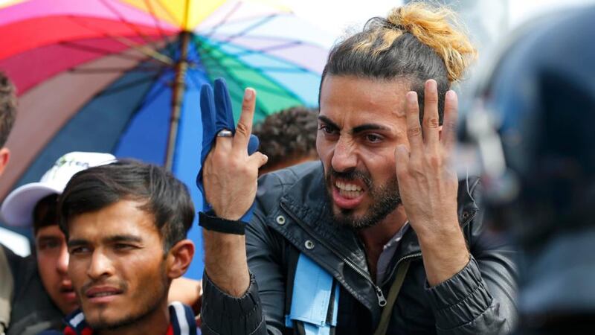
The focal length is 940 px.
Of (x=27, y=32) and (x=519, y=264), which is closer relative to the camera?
(x=519, y=264)

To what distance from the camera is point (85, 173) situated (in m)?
3.67

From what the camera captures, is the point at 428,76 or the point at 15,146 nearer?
the point at 428,76

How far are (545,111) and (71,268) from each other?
2.83 m

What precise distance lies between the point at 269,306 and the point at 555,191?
208 cm

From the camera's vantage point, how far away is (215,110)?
2.52m

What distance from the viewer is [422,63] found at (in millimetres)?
3064

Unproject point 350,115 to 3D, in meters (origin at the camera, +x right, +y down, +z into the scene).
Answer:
(0.17, -0.16, 2.92)

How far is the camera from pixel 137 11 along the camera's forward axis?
4773mm

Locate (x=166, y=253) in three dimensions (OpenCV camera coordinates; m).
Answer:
(-0.49, 0.32, 3.53)

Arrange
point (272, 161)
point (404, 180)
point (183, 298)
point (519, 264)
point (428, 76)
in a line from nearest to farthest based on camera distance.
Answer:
1. point (519, 264)
2. point (404, 180)
3. point (428, 76)
4. point (183, 298)
5. point (272, 161)

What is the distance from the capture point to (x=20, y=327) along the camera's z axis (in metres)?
3.42

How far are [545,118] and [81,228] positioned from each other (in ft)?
9.40

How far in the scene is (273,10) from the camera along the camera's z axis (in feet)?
16.4

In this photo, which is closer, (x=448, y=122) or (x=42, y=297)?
(x=448, y=122)

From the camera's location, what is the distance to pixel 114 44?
16.1ft

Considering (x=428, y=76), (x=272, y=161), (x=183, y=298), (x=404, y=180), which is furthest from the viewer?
(x=272, y=161)

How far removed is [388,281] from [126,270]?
1034 millimetres

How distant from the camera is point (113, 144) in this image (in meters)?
5.02

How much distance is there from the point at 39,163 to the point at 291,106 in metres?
1.34

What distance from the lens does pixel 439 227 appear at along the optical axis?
252cm

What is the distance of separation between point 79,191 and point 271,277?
1025 millimetres

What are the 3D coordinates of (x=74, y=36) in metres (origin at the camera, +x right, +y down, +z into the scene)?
(-1.14, -0.67, 4.79)
